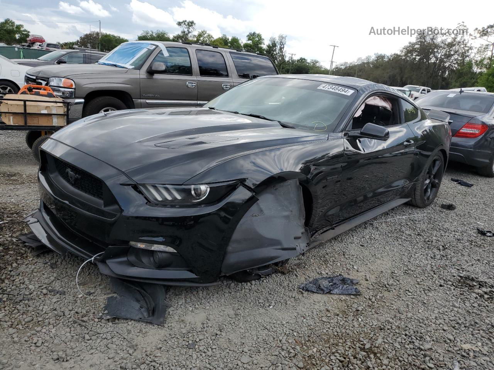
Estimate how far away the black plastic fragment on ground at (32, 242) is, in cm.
292.2
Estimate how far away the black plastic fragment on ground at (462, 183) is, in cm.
679.3
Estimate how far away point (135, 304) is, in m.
2.387
